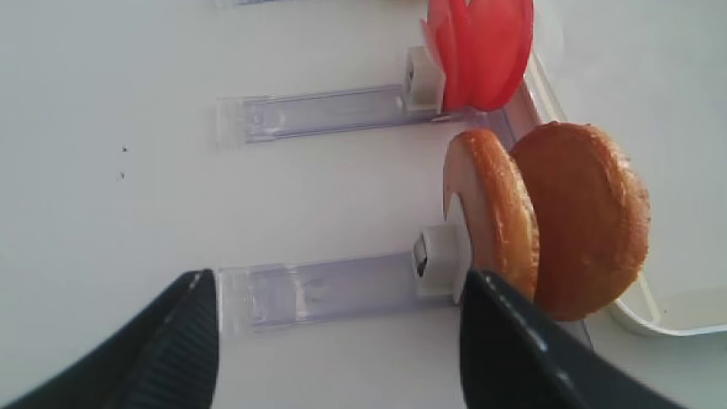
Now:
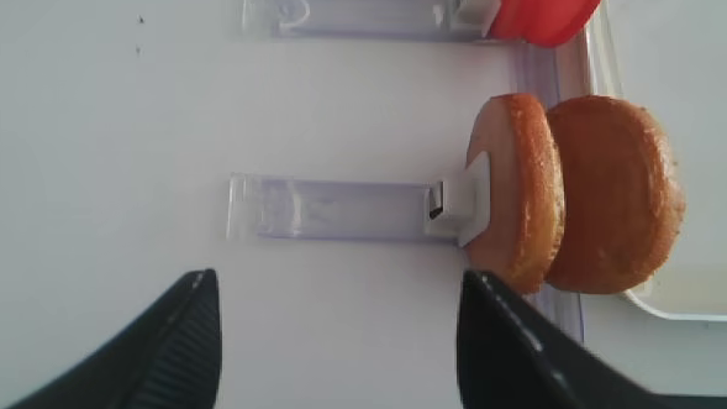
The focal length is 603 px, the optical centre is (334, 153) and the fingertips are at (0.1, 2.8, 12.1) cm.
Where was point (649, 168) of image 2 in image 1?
[604, 164]
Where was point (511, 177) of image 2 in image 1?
[478, 196]
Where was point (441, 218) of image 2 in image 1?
[428, 269]
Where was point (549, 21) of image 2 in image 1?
[491, 83]
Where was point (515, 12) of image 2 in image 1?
[459, 80]
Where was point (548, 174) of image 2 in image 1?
[510, 182]
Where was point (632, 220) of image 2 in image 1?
[603, 216]
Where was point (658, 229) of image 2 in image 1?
[629, 217]
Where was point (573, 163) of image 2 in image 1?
[539, 190]
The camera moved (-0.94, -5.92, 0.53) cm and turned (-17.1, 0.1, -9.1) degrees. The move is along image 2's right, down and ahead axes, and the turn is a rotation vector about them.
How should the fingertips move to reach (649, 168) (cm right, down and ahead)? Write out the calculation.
Same point in image 1: (604, 164)
Lens distortion: small
Without the rotation = (604, 164) rotated by (17.1, -0.1, 9.1) degrees = (620, 25)
Parallax in y = 25 − 168 = -143 px
Pixels from centre = 25 − 153 = -128 px
Depth = (focal length × move down − pixels from centre × move ahead) ÷ parallax = (603 × (-5.92) − (-128) × 0.53) ÷ (-143) = (-3569.76 − (-67.84)) ÷ (-143) = -3501.92 ÷ (-143) = 24.5 cm
Right of the camera = (x − centre x) × depth ÷ focal length = (649 − 334) × 24.5 ÷ 603 = 12.8 cm
Down from the camera = (y − centre y) × depth ÷ focal length = (168 − 153) × 24.5 ÷ 603 = 0.6 cm
From the fingertips = (right, down, depth) − fingertips = (12.8, 0.6, 24.5) − (0.1, 2.8, 12.1) = (12.7, -2.2, 12.4) cm
Between the fingers? no
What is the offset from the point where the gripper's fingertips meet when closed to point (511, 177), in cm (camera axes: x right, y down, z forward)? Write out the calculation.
Same point in image 1: (478, 196)
Lens distortion: small
Without the rotation = (478, 196) rotated by (17.1, -0.1, 9.1) degrees = (485, 37)
Parallax in y = 37 − 177 = -140 px
Pixels from centre = 37 − 153 = -116 px
Depth = (focal length × move down − pixels from centre × move ahead) ÷ parallax = (603 × (-5.92) − (-116) × 0.53) ÷ (-140) = (-3569.76 − (-61.48)) ÷ (-140) = -3508.28 ÷ (-140) = 25.1 cm
Right of the camera = (x − centre x) × depth ÷ focal length = (511 − 334) × 25.1 ÷ 603 = 7.4 cm
Down from the camera = (y − centre y) × depth ÷ focal length = (177 − 153) × 25.1 ÷ 603 = 1.0 cm
From the fingertips = (right, down, depth) − fingertips = (7.4, 1.0, 25.1) − (0.1, 2.8, 12.1) = (7.3, -1.8, 13.0) cm
Between the fingers? no
